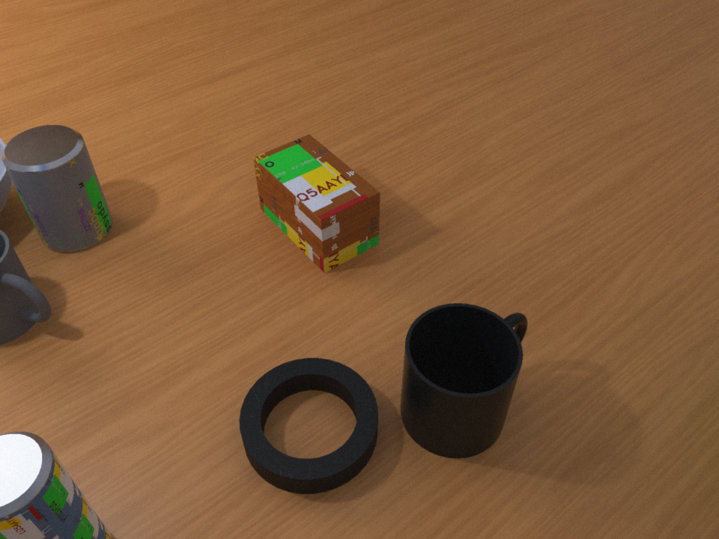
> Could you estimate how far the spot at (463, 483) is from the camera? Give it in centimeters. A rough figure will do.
About 50 cm
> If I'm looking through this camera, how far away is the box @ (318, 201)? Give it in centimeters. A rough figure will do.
About 62 cm
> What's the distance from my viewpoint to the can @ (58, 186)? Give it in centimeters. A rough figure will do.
About 61 cm
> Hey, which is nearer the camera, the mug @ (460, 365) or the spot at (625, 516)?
The spot at (625, 516)
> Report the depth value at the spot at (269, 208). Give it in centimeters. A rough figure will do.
About 70 cm
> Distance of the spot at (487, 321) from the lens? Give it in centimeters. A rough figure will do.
About 51 cm
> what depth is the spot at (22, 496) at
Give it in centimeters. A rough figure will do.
About 35 cm
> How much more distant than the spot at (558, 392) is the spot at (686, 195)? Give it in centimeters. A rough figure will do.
About 18 cm
